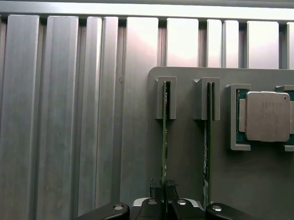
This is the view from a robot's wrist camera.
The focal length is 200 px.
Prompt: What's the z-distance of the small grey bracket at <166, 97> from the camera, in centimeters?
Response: 16.7 cm

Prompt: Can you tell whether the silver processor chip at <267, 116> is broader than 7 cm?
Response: No

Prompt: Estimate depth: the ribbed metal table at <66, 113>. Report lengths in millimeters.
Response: 192 mm

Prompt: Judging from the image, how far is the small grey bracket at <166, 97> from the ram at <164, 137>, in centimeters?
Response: 3.5 cm

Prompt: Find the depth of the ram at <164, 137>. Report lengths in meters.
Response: 0.172 m

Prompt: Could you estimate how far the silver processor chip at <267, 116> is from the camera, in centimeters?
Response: 17.1 cm

